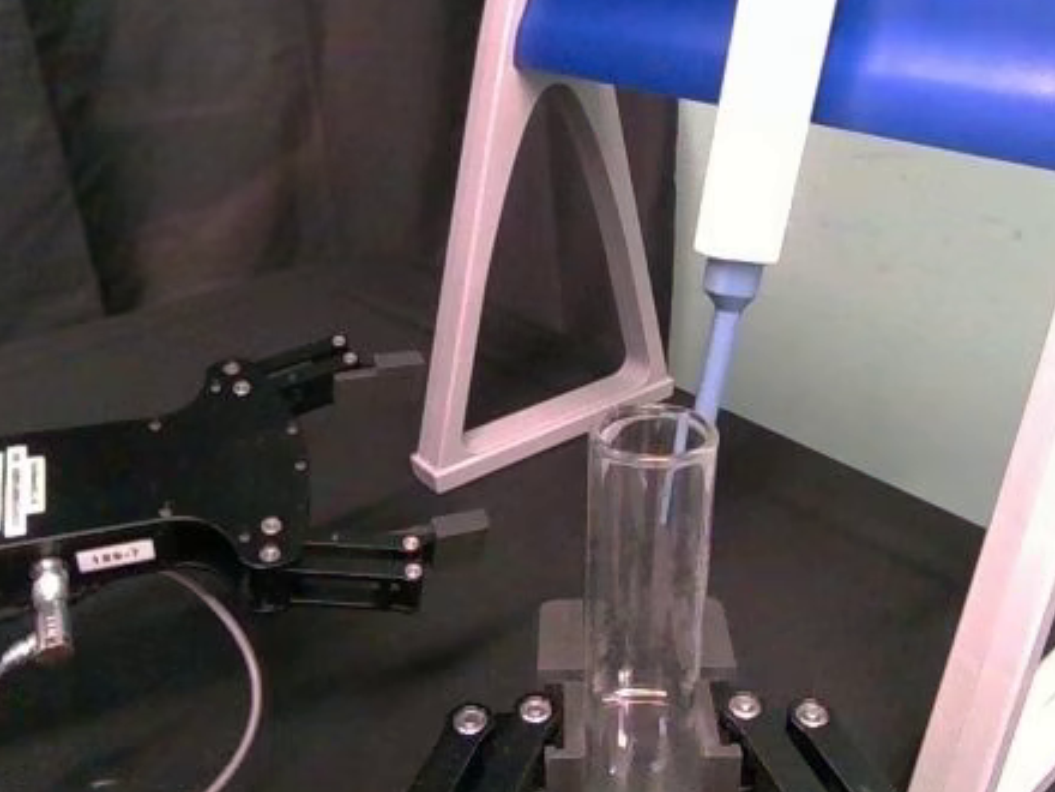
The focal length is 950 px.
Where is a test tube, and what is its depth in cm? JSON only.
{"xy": [653, 697], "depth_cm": 13.7}
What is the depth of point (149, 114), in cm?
66.3
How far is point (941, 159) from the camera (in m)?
0.723
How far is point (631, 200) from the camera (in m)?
0.500
